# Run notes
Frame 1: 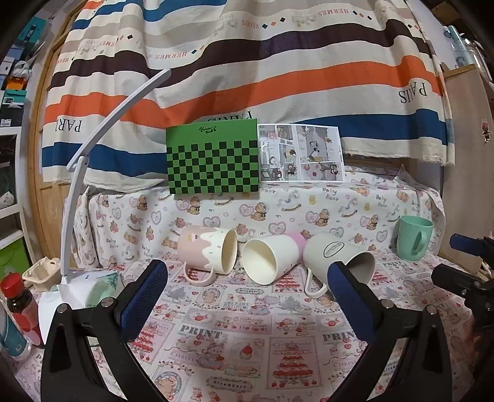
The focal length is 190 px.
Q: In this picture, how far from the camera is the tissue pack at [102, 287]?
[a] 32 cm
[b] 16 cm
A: b
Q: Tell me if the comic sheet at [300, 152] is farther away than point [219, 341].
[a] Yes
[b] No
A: a
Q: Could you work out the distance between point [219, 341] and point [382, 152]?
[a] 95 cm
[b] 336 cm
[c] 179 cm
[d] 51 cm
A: d
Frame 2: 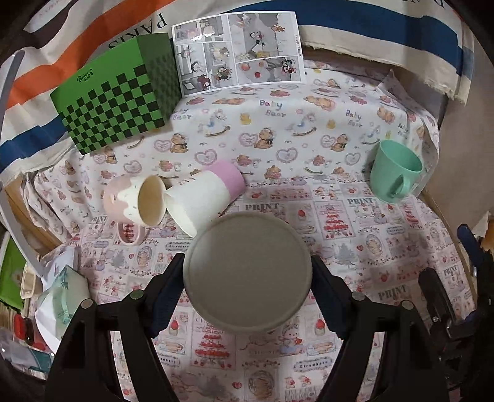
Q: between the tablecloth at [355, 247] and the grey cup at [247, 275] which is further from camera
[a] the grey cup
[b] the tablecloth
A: b
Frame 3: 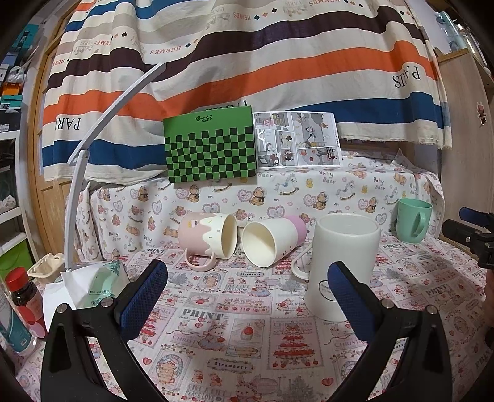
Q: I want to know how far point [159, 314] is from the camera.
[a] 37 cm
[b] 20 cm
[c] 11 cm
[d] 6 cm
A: b
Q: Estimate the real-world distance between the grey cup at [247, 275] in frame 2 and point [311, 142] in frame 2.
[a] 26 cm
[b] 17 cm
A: a
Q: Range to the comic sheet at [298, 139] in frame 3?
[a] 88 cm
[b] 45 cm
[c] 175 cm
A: b
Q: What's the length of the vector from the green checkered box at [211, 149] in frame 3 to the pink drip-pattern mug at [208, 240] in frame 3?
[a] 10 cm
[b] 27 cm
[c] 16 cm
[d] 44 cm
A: c
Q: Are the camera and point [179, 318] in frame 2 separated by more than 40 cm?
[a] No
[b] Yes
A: a
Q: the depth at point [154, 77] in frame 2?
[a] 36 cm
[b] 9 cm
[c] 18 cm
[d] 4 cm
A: c
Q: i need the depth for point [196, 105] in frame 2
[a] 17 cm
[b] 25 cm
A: b
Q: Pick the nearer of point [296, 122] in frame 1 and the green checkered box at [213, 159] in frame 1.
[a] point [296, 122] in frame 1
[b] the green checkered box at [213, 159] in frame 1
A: b
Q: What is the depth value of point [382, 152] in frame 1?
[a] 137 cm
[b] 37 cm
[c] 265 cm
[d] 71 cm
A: b
